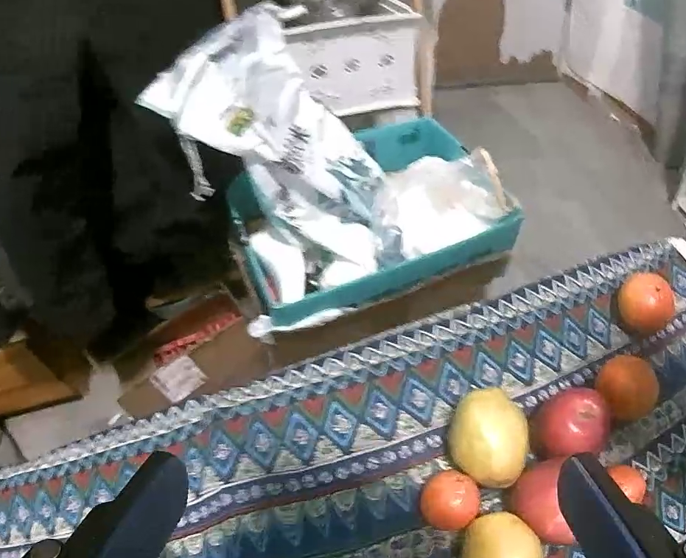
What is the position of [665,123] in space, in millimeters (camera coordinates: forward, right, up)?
(1160, 1053, 552)

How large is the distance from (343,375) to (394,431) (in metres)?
0.068

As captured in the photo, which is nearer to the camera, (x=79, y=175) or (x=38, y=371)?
(x=79, y=175)

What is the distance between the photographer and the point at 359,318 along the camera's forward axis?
55.3 centimetres

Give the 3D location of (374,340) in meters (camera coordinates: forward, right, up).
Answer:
(0.428, 0.030, -0.059)

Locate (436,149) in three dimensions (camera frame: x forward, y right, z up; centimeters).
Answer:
(70.2, 14.8, 21.2)

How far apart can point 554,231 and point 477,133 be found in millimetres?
489

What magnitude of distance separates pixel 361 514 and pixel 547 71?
6.170 ft

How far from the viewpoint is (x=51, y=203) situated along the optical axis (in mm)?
419

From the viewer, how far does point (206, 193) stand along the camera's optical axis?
0.493 metres

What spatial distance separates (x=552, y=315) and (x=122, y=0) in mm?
582

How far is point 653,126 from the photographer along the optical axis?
4.349ft

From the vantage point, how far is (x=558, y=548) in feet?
0.961

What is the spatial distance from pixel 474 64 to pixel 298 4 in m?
1.122

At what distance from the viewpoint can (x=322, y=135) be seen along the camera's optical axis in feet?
2.006

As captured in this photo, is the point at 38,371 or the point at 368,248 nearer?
the point at 368,248

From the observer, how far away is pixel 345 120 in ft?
2.364

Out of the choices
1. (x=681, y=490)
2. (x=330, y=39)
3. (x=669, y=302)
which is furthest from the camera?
(x=330, y=39)

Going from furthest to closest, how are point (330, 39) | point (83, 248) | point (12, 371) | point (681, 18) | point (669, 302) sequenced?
point (681, 18)
point (12, 371)
point (330, 39)
point (83, 248)
point (669, 302)

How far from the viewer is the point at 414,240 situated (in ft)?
1.850

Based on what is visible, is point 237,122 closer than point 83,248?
Yes

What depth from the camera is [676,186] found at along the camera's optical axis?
1163mm

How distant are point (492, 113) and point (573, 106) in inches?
14.84
